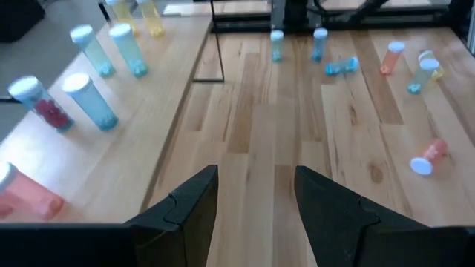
[request] Trimming a strip off just one side edge, which side, left or right, would you crop to cut out the blue bottle at (121, 33) but keep the cap at (421, 165)?
[reply] Left
[request] If someone pokes the right side of the blue bottle at (121, 33) from the camera's perspective, does it slide closer or farther with respect to the cap at (421, 165)?
[reply] Farther
